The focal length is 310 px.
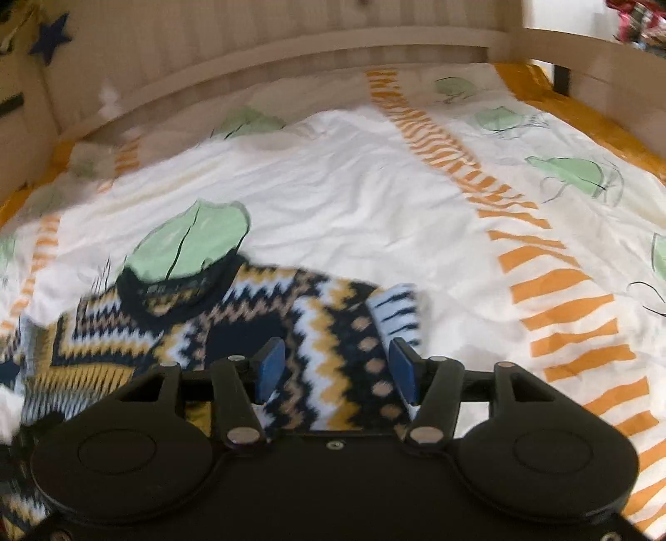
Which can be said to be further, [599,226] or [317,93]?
[317,93]

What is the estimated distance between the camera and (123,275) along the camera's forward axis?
0.329 m

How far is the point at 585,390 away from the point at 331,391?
17.5 centimetres

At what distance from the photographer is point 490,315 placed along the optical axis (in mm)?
219

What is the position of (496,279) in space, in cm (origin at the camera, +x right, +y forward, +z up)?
(13.0, 23.2, -0.2)

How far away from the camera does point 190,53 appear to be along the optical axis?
0.775 metres

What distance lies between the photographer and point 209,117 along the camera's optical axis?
760 mm

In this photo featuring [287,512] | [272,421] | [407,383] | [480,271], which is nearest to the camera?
[287,512]

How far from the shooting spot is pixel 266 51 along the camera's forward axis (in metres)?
0.780

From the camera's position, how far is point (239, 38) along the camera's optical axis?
76.7 centimetres

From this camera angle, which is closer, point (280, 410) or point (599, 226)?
point (280, 410)

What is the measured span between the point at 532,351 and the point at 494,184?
24.5cm

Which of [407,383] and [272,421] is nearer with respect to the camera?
[407,383]

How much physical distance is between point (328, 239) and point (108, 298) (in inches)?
11.20

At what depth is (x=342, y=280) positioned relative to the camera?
0.881 ft

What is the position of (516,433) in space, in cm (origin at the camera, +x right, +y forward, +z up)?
(3.8, 5.2, -3.3)

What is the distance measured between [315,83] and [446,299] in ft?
2.641

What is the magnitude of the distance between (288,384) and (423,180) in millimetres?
260

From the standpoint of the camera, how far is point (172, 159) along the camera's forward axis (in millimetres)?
541

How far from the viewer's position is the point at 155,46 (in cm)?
72.9

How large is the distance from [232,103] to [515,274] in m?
0.854

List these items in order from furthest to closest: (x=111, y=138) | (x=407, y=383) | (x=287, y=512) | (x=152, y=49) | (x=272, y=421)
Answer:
(x=111, y=138) > (x=152, y=49) > (x=272, y=421) > (x=407, y=383) > (x=287, y=512)

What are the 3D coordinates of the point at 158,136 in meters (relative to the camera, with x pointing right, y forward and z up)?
(-0.533, 0.751, 0.420)
